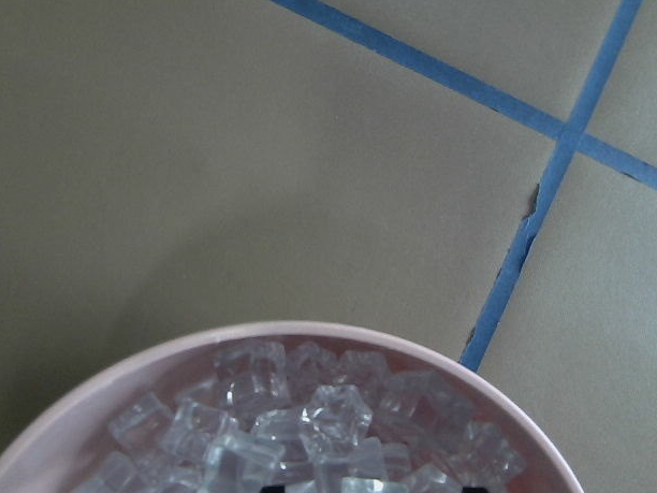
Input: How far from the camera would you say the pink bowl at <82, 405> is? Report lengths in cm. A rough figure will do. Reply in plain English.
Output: The pink bowl at <82, 405> has a depth from the camera of 14 centimetres.
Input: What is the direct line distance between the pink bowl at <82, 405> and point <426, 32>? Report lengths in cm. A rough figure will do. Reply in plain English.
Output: Taking depth into account, the pink bowl at <82, 405> and point <426, 32> are 21 centimetres apart.
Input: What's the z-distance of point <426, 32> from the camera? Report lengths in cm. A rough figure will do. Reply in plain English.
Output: From the lens, point <426, 32> is about 24 centimetres away.
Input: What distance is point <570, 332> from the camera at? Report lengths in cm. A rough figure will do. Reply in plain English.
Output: The camera sees point <570, 332> at a depth of 25 centimetres.
